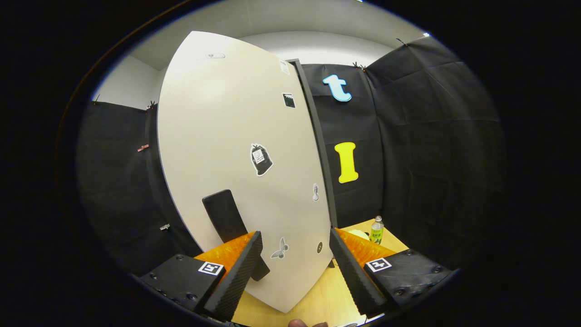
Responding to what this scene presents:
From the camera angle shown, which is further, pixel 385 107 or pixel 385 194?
pixel 385 194

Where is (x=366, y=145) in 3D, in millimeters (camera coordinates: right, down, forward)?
(525, -204, 989)

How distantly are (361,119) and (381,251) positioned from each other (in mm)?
1088

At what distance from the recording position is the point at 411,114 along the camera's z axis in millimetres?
662

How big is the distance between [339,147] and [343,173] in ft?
0.685

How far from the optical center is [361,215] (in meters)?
1.080

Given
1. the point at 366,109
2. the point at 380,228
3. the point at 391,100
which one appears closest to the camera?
the point at 380,228

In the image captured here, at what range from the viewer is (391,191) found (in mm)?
984

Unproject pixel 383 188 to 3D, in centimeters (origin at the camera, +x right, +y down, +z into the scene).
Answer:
(73.5, 17.7, 106.0)

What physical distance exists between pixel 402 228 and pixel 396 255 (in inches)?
47.69

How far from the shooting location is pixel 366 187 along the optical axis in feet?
3.418

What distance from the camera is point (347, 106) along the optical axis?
93.1 centimetres

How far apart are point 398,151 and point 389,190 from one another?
36.8 cm

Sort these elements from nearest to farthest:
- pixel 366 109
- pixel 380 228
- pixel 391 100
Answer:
1. pixel 380 228
2. pixel 391 100
3. pixel 366 109

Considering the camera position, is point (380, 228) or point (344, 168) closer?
point (380, 228)

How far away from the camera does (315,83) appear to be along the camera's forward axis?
881mm

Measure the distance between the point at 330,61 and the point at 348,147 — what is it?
83.5 centimetres

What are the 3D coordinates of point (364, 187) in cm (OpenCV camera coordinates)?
(53.3, 16.0, 104.0)

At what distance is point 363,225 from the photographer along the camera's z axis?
78.8 centimetres

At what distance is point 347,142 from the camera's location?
97.2 centimetres

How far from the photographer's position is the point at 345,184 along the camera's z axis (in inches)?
40.02

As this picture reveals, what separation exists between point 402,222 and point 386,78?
49.58 inches

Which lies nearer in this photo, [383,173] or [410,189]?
[410,189]
